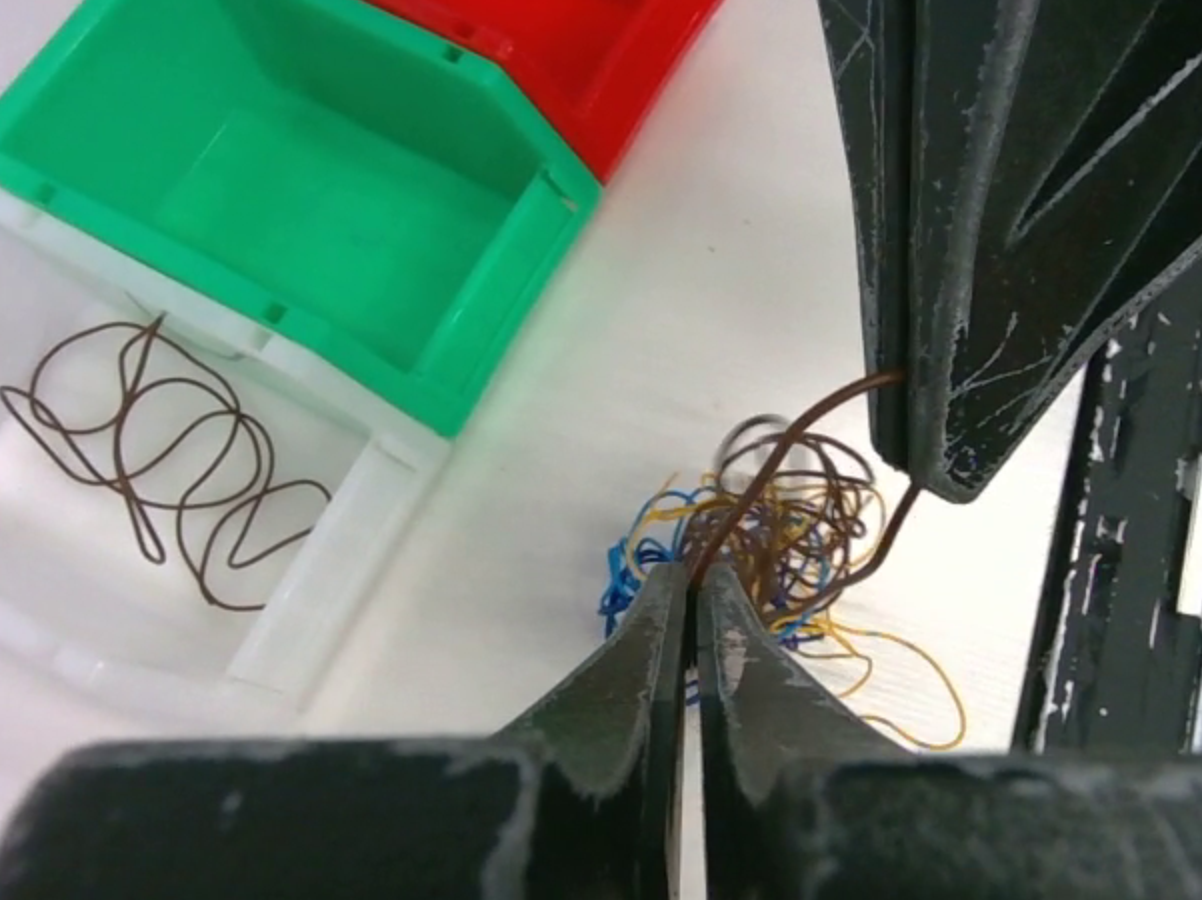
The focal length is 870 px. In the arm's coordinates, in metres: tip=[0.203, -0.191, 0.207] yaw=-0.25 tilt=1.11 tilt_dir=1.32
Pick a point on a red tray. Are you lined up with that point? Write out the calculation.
Red tray: at (569, 37)
Spot straight below the gripper: (690, 631)
Gap right in the image ≈ -0.056 m
Gap up in the image ≈ 0.268 m
Image right, in the arm's axes = (cos(yaw), sin(yaw)) = (cos(-0.25), sin(-0.25)) = (0.969, -0.247)
Image up, in the arm's axes = (-sin(yaw), cos(yaw)) = (0.247, 0.969)
Move = gap right * image right + gap up * image up = -0.056 * (0.969, -0.247) + 0.268 * (0.247, 0.969) = (0.012, 0.274) m
Goal = tip + move = (0.203, -0.191) + (0.012, 0.274) = (0.215, 0.083) m
Length of the move = sqrt(0.012^2 + 0.274^2) = 0.274 m
Lined up (within 0.02 m)? 0.274 >= 0.02, so no
